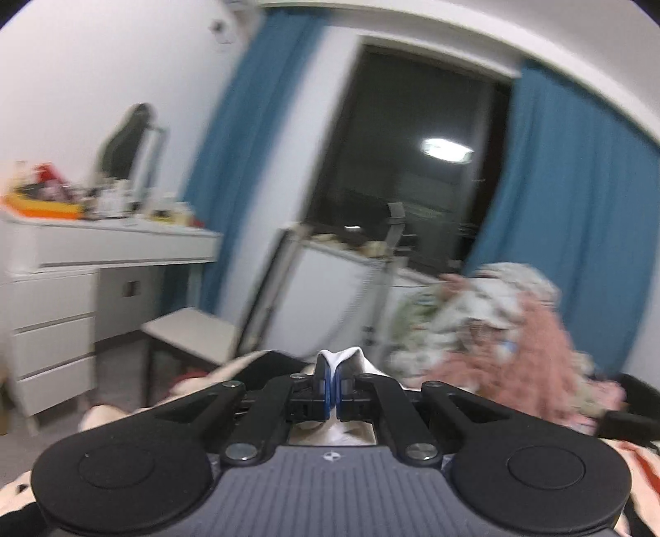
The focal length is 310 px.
How far into the scene is the spot at pixel (218, 264), counting from the camera (feet)?
Answer: Roughly 5.6 ft from the viewpoint.
How far into the scene is the spot at pixel (322, 301), counting from the camera (feet)?
Answer: Roughly 5.6 ft from the viewpoint.
How far into the scene is the spot at pixel (468, 90), counting from the camera (feet)?
Answer: Roughly 5.1 ft from the viewpoint.
How far into the scene is the spot at pixel (280, 315), counting from the camera (feet)?
Answer: Roughly 5.8 ft from the viewpoint.
How far into the scene is the spot at pixel (413, 319), counting from the camera (feet)?
Answer: Roughly 4.5 ft from the viewpoint.
How far into the scene is the spot at pixel (328, 298), counting from the camera (feet)?
Answer: Roughly 5.6 ft from the viewpoint.
From the spot at pixel (200, 274), how far is the spot at pixel (468, 90) (feet)?
Answer: About 6.7 ft, straight-line.
